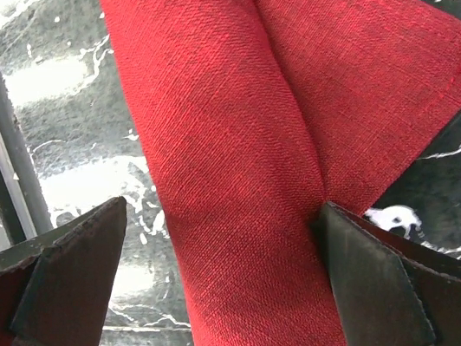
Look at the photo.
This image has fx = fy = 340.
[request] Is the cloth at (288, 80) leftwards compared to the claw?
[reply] nope
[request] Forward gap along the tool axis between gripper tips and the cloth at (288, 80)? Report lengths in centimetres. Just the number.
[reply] 3.7
